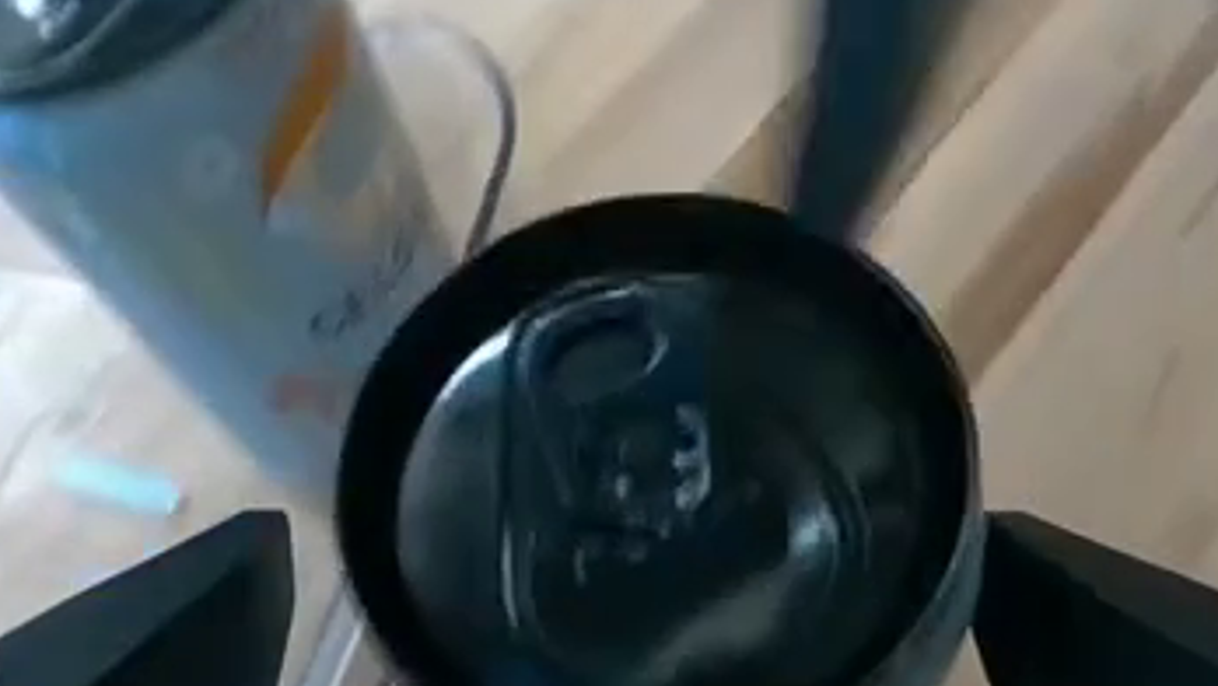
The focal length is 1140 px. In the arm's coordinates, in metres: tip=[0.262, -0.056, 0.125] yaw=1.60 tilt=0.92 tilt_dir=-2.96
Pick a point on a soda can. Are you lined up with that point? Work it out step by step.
Soda can: pixel (649, 519)
Where the gripper would land if lowered straight down: (648, 568)
Gap right in the image ≈ 0.002 m
Gap up in the image ≈ -0.003 m
Image right, in the arm's axes = (cos(yaw), sin(yaw)) = (cos(1.60), sin(1.60)) = (-0.029, 1.000)
Image up, in the arm's axes = (-sin(yaw), cos(yaw)) = (-1.000, -0.029)
Move = gap right × image right + gap up × image up = 0.002 × (-0.029, 1.000) + (-0.003) × (-1.000, -0.029) = (0.003, 0.002) m
Goal = tip + move = (0.262, -0.056) + (0.003, 0.002) = (0.265, -0.054) m
Length of the move = √(0.003² + 0.002²) = 0.004 m
Lined up (within 0.02 m)? 0.004 < 0.02, so yes
